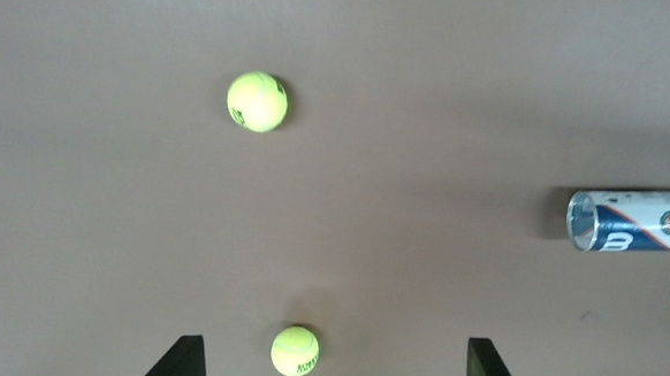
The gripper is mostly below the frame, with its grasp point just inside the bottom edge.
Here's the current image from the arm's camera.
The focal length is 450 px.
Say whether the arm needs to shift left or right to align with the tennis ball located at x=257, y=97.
Left

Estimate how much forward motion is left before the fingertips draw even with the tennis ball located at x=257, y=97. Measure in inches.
About 14.2 inches

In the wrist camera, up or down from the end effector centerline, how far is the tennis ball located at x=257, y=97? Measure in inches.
Up 5.6 inches

